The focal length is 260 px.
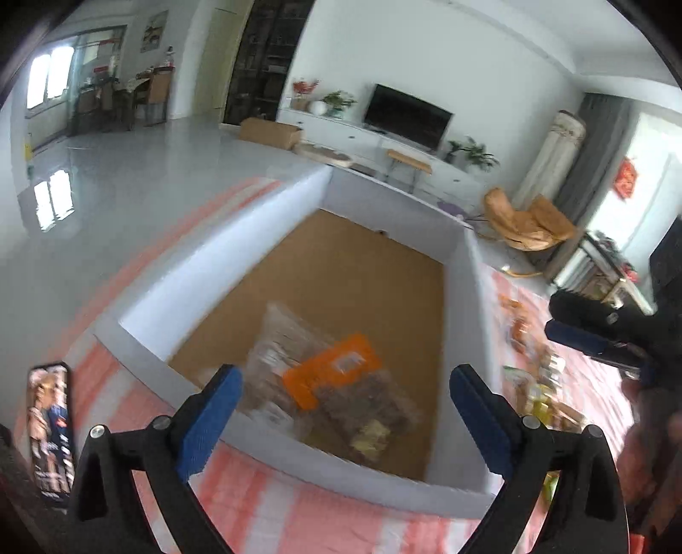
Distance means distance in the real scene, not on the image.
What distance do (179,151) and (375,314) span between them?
2813 millimetres

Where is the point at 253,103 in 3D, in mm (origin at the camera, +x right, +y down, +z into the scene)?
(-1093, -2306, 2430)

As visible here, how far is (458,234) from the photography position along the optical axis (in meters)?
0.462

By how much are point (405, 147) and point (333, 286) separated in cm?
262.9

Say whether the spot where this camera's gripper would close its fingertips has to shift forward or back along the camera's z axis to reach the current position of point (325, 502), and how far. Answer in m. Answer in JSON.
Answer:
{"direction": "forward", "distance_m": 0.039}

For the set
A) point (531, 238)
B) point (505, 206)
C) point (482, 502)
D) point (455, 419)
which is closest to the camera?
point (482, 502)

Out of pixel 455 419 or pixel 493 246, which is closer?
pixel 455 419

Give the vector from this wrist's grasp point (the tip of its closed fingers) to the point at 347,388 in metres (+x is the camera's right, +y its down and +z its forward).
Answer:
(0.003, 0.056, 0.113)

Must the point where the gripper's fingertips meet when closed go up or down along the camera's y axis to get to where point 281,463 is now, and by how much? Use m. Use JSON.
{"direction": "down", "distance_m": 0.055}

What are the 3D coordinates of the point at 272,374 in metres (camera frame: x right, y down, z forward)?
(-0.067, 0.075, 0.234)

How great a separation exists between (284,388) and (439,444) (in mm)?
163

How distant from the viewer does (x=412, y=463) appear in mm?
212

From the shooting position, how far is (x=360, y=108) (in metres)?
2.363

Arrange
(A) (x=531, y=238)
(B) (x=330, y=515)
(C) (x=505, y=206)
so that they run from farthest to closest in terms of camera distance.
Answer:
(C) (x=505, y=206)
(A) (x=531, y=238)
(B) (x=330, y=515)

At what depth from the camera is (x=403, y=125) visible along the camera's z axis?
235.4 centimetres

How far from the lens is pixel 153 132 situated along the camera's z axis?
2.243 m

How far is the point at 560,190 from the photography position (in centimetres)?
189.3

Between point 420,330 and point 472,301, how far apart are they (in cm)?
8.1

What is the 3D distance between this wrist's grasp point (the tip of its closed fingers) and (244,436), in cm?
6.9

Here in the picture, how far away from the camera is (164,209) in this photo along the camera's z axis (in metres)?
1.357

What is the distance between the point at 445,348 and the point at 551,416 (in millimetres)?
219

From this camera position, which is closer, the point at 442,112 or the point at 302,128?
the point at 442,112

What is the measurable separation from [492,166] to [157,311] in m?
3.134

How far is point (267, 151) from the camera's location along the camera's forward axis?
2.362 m

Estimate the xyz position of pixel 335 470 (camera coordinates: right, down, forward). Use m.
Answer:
(-0.005, 0.096, 0.121)

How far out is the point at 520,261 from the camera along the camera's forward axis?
2122 mm

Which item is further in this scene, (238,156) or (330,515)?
(238,156)
